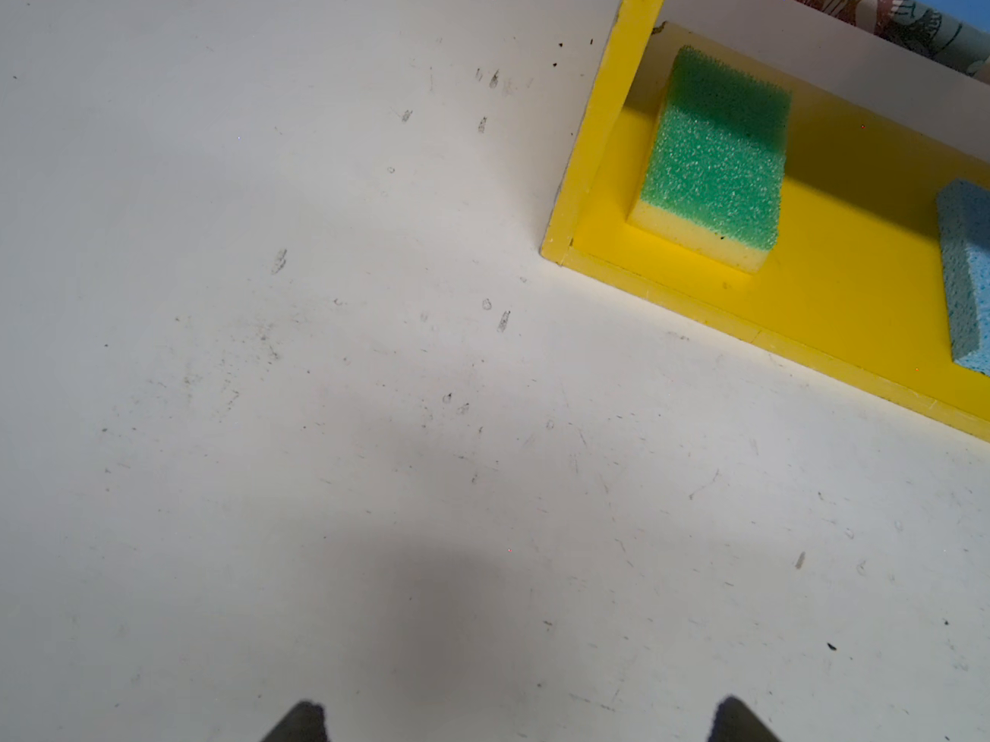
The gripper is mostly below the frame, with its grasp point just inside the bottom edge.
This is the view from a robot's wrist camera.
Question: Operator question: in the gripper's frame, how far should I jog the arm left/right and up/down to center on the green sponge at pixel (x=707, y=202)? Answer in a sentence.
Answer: The in-plane displacement from the gripper axis to the green sponge at pixel (x=707, y=202) amounts to 90 mm right and 69 mm up.

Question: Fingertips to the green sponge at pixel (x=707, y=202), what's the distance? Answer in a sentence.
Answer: The separation between the fingertips and the green sponge at pixel (x=707, y=202) measures 225 mm.

